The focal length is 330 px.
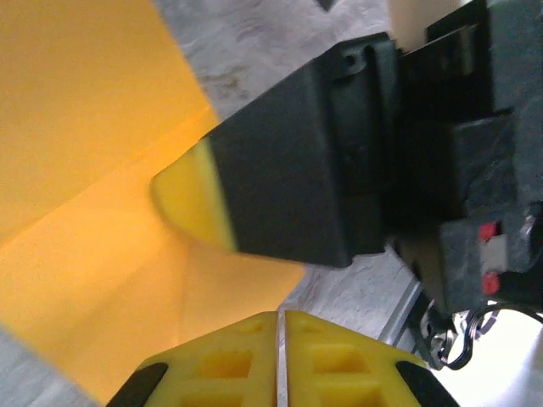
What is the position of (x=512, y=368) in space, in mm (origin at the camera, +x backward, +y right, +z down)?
(-444, 319, 222)

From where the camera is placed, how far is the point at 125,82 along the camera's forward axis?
0.11 metres

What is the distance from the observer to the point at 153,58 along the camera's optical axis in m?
0.12

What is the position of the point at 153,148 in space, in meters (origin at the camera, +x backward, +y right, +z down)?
(-0.121, -0.045, -0.020)

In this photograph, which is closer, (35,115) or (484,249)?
(484,249)

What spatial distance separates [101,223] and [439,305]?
10.5 cm

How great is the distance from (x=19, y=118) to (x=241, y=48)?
0.09 meters

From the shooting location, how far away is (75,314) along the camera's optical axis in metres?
0.11

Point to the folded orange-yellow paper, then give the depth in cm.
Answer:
(93, 186), 11.0 cm

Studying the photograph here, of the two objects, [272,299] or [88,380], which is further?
[272,299]

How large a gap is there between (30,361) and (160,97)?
0.316 ft

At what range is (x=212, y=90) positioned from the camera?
5.32 inches

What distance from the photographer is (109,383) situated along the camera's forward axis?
11.7 cm

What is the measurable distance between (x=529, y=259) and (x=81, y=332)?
5.20 inches

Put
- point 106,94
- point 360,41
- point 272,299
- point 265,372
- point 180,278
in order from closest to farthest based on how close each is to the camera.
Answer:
point 265,372
point 360,41
point 106,94
point 180,278
point 272,299

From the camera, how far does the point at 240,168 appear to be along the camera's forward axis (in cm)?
9.2

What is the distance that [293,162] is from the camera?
90mm

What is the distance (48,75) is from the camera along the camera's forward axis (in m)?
0.10
